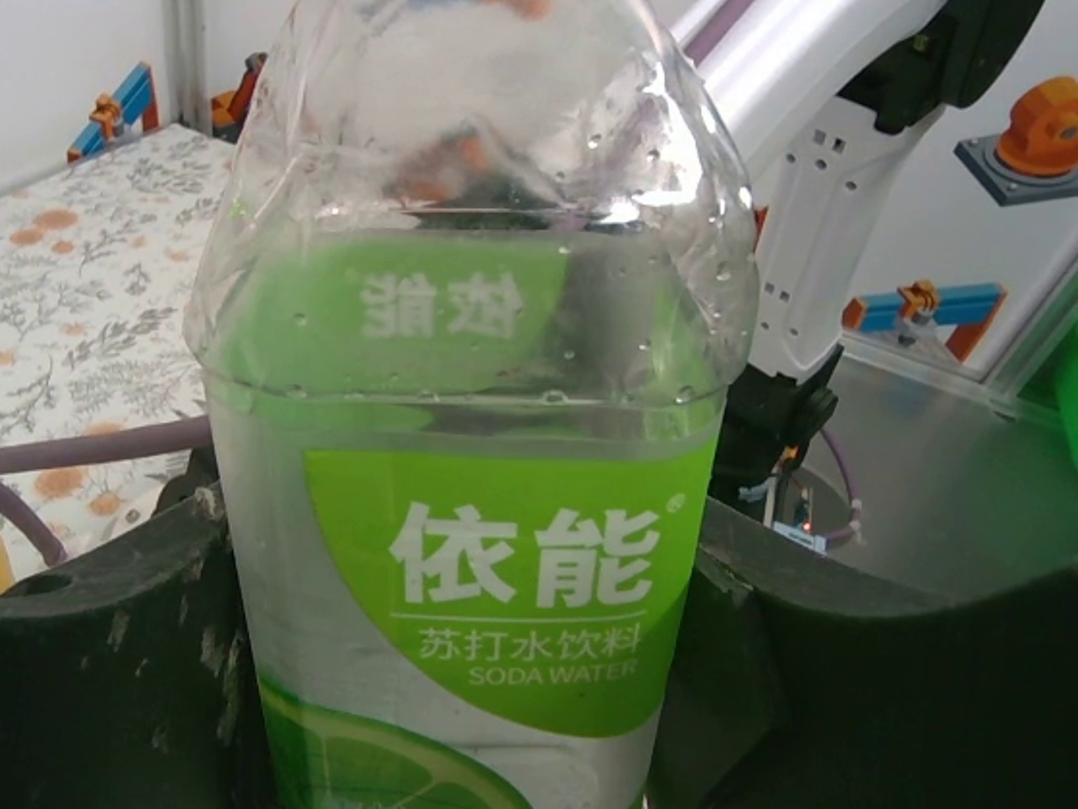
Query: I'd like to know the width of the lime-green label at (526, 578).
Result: 0.035 m wide.
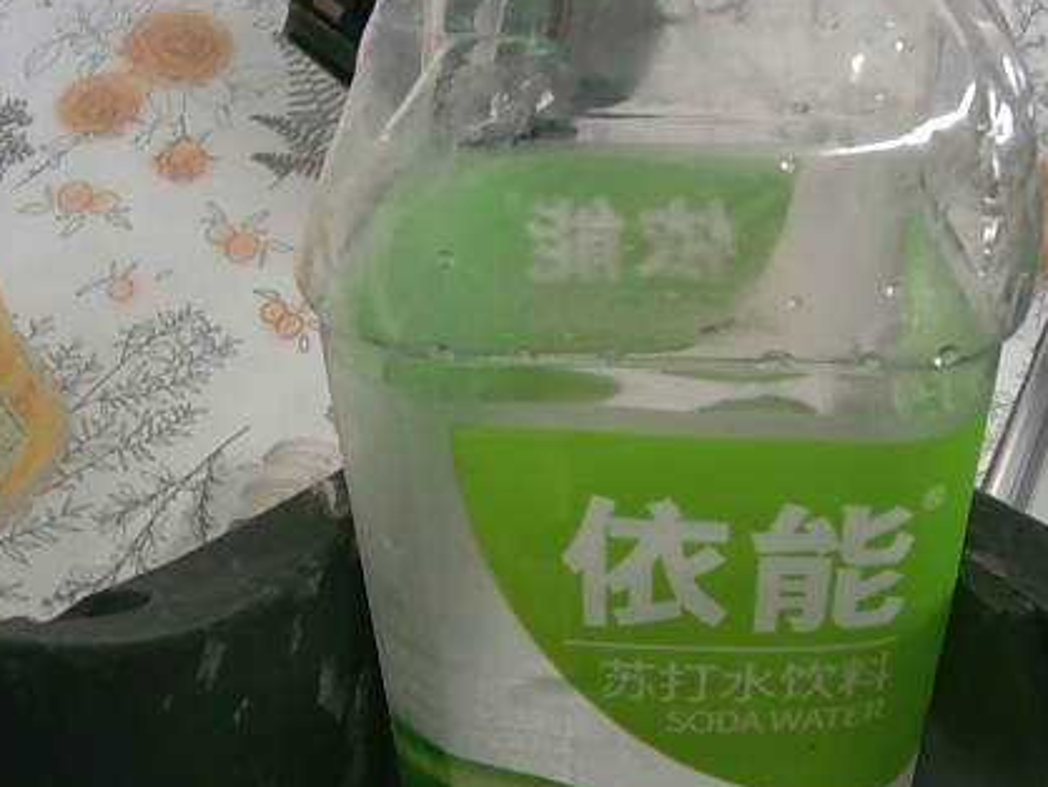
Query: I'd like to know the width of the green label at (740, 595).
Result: 0.037 m wide.
